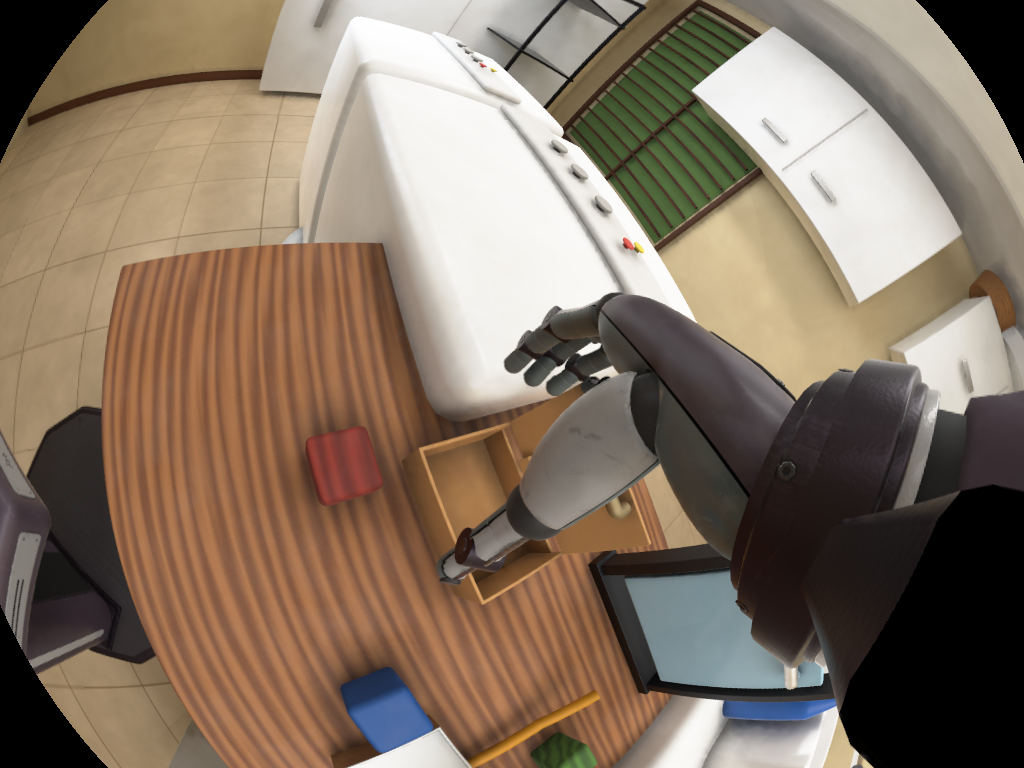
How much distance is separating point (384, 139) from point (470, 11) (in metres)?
2.329

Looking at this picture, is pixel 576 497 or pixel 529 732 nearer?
pixel 576 497

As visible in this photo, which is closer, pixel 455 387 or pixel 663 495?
pixel 455 387

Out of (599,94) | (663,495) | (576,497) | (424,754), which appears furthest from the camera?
(599,94)

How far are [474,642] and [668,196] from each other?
276.0 centimetres

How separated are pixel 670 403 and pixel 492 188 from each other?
1.456 feet

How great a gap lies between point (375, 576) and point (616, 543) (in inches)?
7.53

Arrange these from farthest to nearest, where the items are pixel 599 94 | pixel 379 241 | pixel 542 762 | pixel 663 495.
1. pixel 599 94
2. pixel 663 495
3. pixel 379 241
4. pixel 542 762

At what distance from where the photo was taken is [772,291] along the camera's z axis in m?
1.726

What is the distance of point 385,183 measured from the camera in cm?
34.0

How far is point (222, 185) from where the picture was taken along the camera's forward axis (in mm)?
933

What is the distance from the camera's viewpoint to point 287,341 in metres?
0.254

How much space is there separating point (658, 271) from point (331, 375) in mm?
659

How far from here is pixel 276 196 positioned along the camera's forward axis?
1093 mm

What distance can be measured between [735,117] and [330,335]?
7.961ft

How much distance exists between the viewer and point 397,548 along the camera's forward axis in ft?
0.797

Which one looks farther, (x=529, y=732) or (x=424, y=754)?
(x=529, y=732)

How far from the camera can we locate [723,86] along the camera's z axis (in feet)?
4.032

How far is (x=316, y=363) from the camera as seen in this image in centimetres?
26.4

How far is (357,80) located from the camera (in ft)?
1.542

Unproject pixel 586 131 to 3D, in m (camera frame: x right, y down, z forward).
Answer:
(0.706, -2.393, 2.506)

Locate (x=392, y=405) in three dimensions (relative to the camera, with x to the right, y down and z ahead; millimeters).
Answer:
(-109, 20, 293)

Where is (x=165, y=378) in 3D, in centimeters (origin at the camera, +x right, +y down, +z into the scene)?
(-28.8, -0.5, 17.2)
